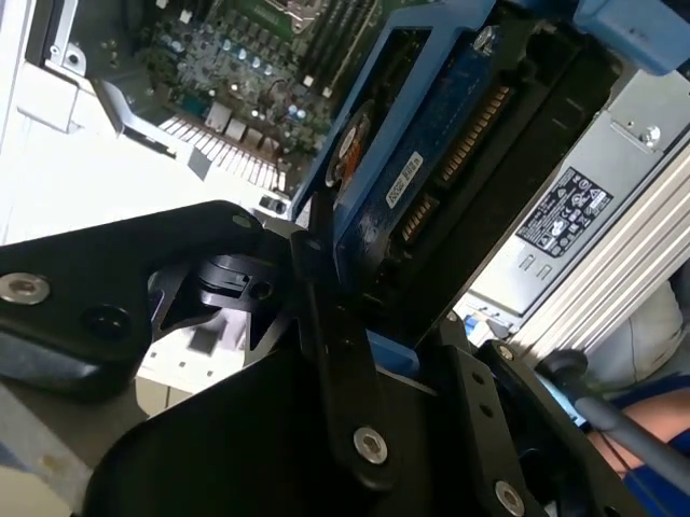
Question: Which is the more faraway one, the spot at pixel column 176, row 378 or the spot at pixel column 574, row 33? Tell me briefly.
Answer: Probably the spot at pixel column 176, row 378.

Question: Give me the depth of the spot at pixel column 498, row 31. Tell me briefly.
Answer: Looks like 9.7 centimetres.

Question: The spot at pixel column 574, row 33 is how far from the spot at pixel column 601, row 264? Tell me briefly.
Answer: That's roughly 32.6 centimetres.

